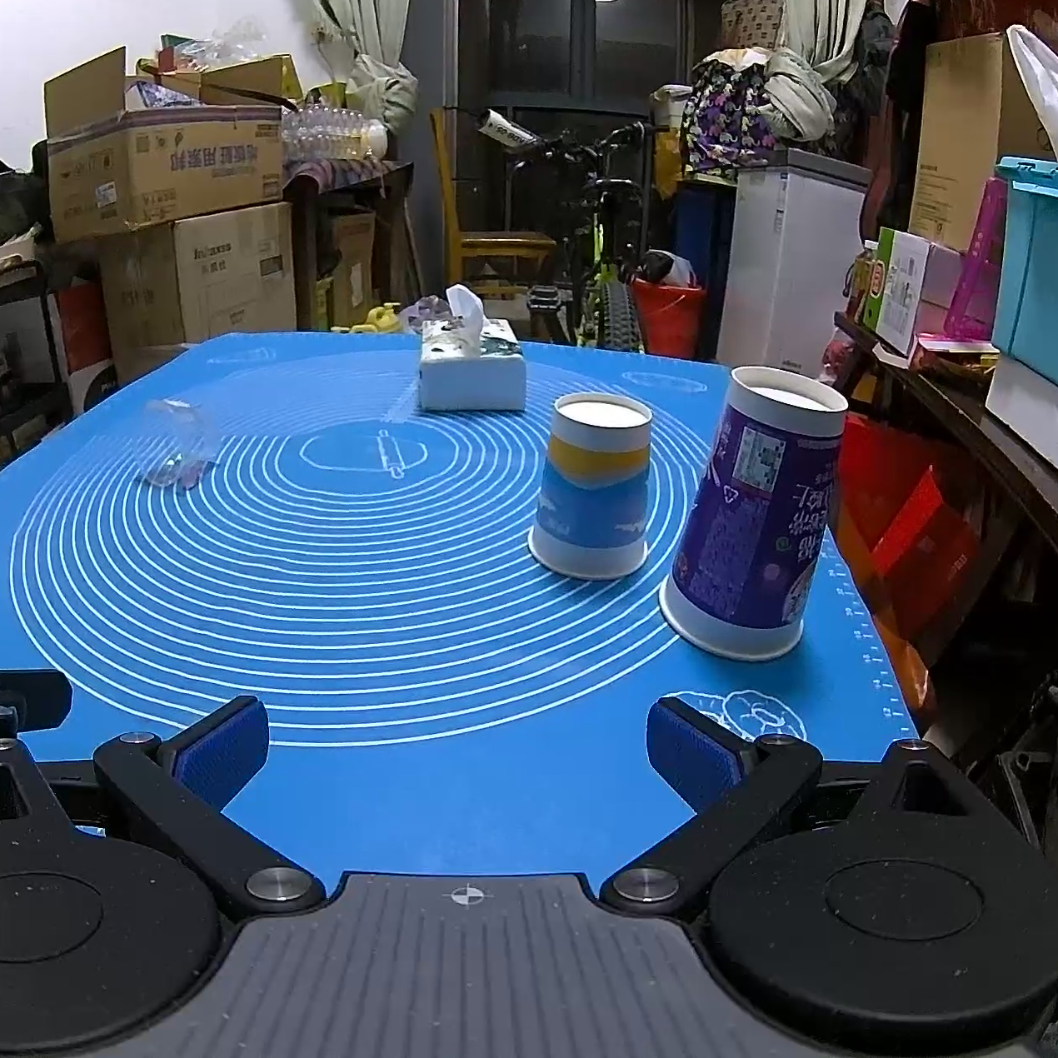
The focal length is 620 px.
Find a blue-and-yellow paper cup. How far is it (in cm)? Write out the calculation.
Pixel: (586, 533)
Opposite edges: (580, 578), (617, 396)
Size in pixels = sqrt((617 - 580)^2 + (578 - 396)^2) = 186 px
Actual size: about 10.0 cm
Depth = focal length * actual size / size in pixels = 620 * 10.0 / 186 = 33.3 cm
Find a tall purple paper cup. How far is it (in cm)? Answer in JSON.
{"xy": [735, 590], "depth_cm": 26.6}
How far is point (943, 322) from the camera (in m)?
0.74
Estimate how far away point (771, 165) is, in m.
1.23
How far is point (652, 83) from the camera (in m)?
2.32
